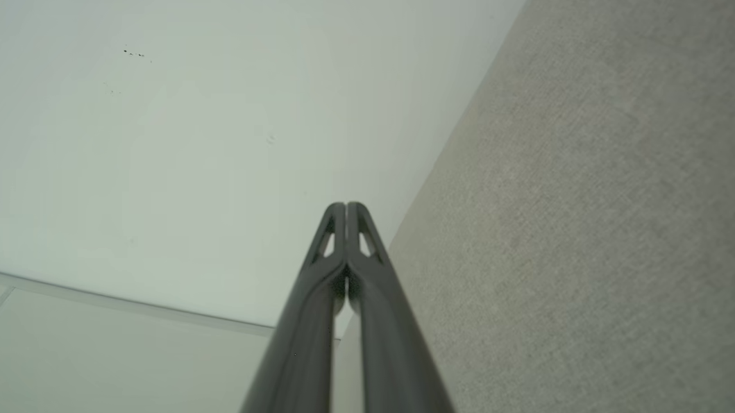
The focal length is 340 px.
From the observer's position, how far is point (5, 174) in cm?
68.3

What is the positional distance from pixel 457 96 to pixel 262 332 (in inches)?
33.16

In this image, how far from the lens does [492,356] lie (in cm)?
24.4

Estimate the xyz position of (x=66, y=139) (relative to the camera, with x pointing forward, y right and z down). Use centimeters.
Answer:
(63.4, -61.4, -13.6)

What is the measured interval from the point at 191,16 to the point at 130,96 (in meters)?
0.203

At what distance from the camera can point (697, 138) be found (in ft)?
0.500

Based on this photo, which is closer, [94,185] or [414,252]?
[414,252]

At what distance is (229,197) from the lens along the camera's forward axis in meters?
0.718

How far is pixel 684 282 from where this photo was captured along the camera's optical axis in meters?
0.147

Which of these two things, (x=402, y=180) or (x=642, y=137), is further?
(x=402, y=180)

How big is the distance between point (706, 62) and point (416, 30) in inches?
16.73

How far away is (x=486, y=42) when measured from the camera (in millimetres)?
528

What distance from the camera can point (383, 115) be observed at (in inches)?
23.75

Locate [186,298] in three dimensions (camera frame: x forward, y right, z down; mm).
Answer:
(941, -517, 261)

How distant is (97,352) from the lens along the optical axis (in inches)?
30.49

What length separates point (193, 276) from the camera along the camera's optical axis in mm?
880

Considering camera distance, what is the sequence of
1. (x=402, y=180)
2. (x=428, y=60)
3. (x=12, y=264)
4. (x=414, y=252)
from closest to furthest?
(x=414, y=252)
(x=428, y=60)
(x=402, y=180)
(x=12, y=264)

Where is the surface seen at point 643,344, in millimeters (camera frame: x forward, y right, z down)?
(157, 122, 61)

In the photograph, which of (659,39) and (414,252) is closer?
(659,39)

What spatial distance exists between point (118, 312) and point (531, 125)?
107.7cm

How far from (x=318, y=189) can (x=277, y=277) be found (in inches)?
12.38

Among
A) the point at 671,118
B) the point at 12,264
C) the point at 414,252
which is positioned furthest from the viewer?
the point at 12,264

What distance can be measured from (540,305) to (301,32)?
496 millimetres
